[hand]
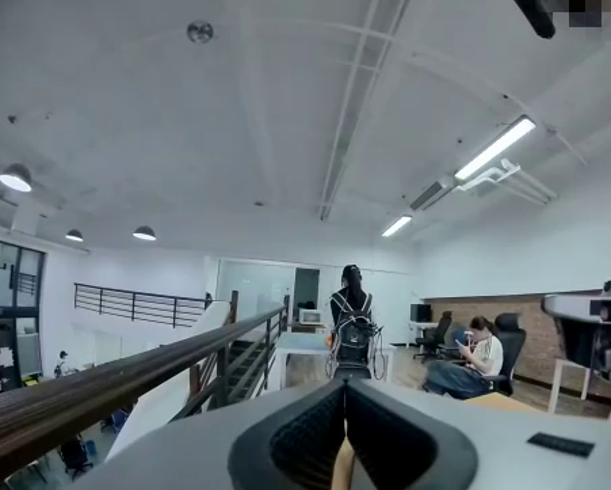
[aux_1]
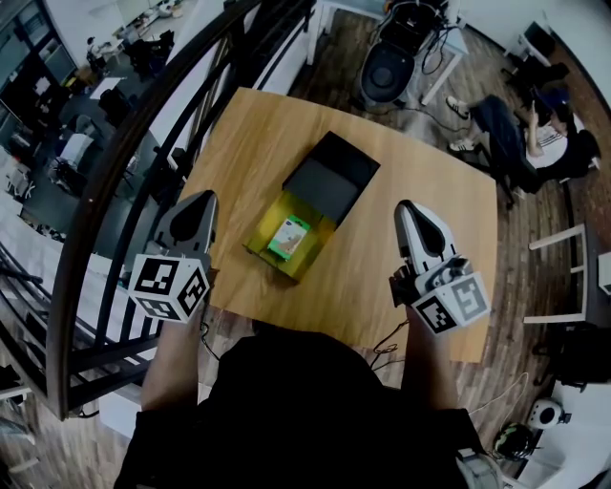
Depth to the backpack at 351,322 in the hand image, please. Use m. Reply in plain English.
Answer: 1.43 metres or so.
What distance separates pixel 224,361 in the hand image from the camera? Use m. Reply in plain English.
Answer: I'd say 0.83 metres.
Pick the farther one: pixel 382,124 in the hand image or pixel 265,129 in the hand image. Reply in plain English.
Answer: Pixel 265,129 in the hand image is the more distant one.
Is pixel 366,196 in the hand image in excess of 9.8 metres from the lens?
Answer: no
